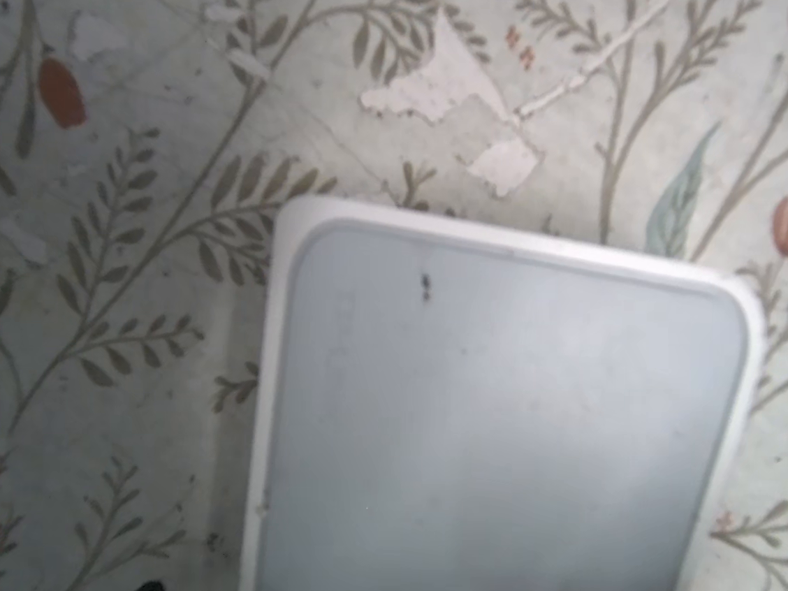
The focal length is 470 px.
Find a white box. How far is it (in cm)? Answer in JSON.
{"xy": [492, 463], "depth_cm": 7.2}
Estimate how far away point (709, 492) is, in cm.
7.1
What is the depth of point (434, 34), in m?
0.079
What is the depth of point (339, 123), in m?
0.082
